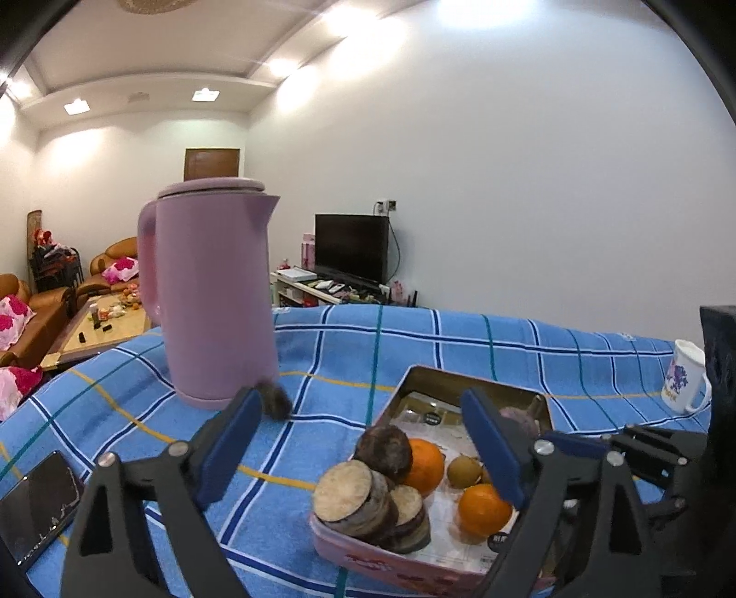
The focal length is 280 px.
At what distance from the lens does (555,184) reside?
0.996 metres

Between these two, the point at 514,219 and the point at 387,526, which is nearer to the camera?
the point at 387,526

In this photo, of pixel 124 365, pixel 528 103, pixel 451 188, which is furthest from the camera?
pixel 451 188

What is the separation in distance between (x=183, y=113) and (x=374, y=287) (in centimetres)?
399.6

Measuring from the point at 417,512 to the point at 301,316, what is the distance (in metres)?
0.319

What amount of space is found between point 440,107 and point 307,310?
165.7cm

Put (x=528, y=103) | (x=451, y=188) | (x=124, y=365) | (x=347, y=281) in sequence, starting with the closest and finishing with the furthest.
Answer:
(x=124, y=365), (x=528, y=103), (x=451, y=188), (x=347, y=281)

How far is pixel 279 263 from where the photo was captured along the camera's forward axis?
3.116m

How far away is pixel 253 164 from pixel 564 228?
382.8cm

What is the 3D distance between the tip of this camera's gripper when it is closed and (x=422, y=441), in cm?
10.0

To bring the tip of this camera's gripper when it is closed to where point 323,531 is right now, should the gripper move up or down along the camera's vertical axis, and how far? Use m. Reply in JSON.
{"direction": "down", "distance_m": 0.077}

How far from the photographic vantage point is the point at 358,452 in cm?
15.6

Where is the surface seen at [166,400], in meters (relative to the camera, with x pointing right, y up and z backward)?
(-0.218, -0.096, -0.251)

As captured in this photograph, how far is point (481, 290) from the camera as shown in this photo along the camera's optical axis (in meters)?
1.431

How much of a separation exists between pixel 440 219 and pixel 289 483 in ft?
5.284

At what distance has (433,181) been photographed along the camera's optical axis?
1.509m

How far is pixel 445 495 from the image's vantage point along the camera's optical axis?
0.582 ft

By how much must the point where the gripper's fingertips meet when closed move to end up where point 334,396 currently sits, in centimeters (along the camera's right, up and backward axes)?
(-2.8, -5.4, -16.4)

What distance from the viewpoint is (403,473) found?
0.496 feet

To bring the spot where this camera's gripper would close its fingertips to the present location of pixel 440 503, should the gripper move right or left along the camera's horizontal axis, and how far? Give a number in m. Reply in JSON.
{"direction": "right", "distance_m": 0.061}

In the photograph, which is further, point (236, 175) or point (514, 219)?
point (236, 175)

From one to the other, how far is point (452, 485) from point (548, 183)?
1413 millimetres

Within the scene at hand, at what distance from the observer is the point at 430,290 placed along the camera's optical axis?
1687 millimetres

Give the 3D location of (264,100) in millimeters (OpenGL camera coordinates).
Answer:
(-1347, 3020, -2938)

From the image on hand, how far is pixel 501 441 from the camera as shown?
0.249 feet

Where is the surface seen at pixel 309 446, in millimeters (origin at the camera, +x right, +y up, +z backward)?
(-44, -114, -222)

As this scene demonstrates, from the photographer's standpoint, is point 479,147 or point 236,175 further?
point 236,175
